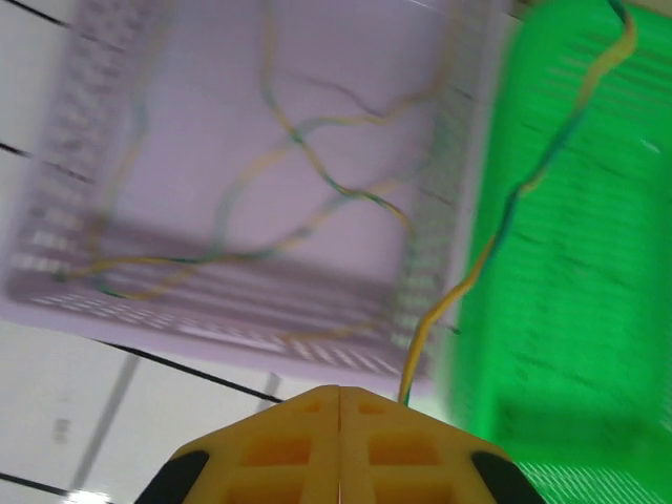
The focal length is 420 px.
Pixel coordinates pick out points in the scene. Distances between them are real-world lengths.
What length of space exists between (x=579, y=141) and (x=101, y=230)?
41.7 cm

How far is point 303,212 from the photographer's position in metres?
0.326

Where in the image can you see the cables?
(322, 173)

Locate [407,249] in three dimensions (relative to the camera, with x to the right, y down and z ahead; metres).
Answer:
(0.060, -0.004, 0.338)

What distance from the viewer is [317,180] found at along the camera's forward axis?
33.0cm

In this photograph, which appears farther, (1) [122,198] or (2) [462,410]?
(1) [122,198]

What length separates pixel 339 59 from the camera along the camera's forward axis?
34.4 centimetres

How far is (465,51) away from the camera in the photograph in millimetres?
322

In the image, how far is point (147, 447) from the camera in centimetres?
28.8

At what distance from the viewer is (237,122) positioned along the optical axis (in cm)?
32.1

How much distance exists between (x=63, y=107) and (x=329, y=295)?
20.9 cm

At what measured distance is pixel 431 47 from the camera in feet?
1.184

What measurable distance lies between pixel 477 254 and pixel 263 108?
0.646 ft

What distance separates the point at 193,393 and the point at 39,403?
3.92 inches

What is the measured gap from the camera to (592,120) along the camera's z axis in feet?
1.265

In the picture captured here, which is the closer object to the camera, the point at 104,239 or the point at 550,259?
the point at 104,239

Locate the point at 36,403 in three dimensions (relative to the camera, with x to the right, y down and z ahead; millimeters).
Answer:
(-200, 100, 276)

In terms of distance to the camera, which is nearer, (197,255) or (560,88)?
(197,255)
